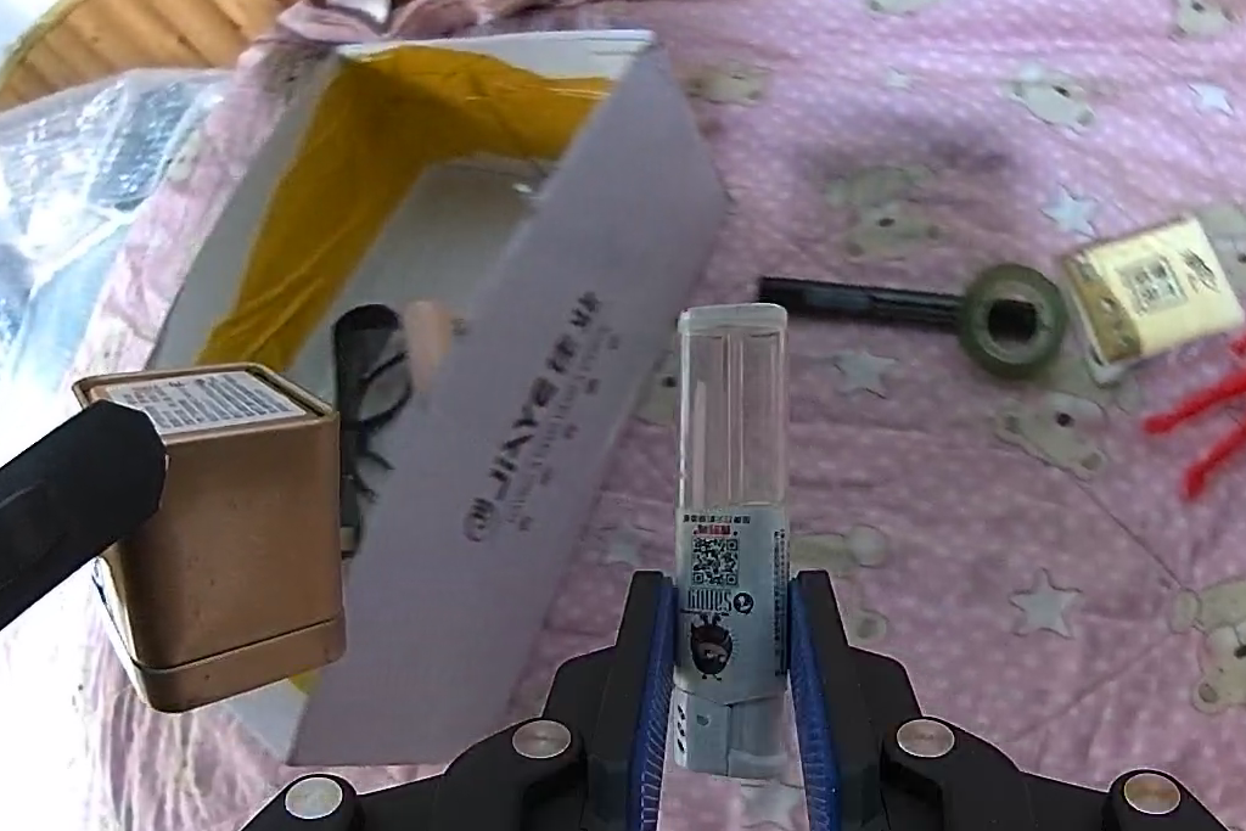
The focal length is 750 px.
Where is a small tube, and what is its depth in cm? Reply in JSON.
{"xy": [728, 706], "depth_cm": 11.6}
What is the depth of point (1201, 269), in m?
0.274
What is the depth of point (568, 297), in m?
0.278
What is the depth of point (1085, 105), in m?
0.340
